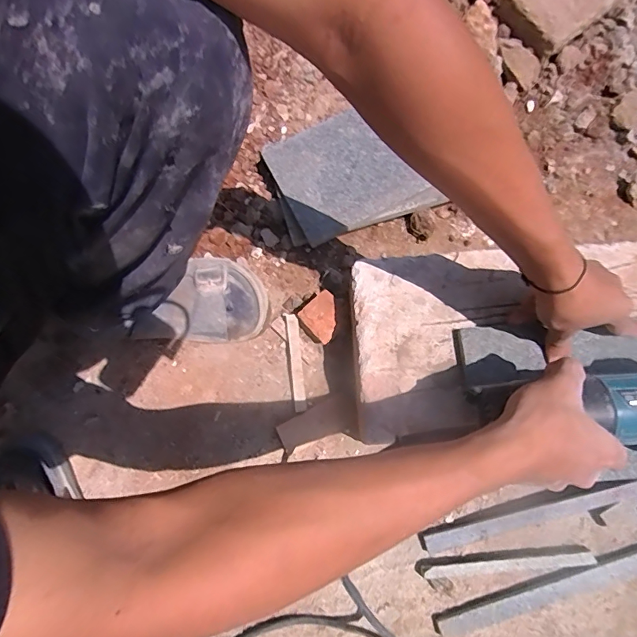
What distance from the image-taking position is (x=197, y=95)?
7.81 inches

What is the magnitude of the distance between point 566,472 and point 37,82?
376 millimetres

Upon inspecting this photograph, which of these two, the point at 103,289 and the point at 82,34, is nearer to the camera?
the point at 82,34

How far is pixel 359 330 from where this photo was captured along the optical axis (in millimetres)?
465

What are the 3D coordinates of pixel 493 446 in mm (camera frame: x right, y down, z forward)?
(114, 83, 283)

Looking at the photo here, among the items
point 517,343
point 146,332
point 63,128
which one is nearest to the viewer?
point 63,128

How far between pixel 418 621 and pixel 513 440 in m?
0.30

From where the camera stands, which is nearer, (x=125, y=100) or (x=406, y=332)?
(x=125, y=100)

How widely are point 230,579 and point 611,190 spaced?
697 millimetres

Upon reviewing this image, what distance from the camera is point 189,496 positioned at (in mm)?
239

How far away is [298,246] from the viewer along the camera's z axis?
59.5 centimetres

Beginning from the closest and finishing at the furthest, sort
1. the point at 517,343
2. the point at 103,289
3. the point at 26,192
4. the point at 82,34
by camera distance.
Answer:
the point at 82,34
the point at 26,192
the point at 103,289
the point at 517,343

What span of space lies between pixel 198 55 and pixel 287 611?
50.7 cm

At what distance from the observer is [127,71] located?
0.17m

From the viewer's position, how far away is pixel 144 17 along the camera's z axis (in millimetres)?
168

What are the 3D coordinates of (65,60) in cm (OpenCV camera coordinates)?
(-9.6, -9.8, 16.6)

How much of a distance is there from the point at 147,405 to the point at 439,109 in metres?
0.47

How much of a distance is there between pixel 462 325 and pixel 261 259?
0.930ft

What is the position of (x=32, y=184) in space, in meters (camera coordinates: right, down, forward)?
(-0.143, -0.067, 0.217)

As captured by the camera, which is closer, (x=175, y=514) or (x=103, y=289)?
(x=175, y=514)

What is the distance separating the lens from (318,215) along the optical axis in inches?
22.37

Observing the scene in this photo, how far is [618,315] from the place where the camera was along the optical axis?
380 mm

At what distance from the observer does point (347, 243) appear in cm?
60.4
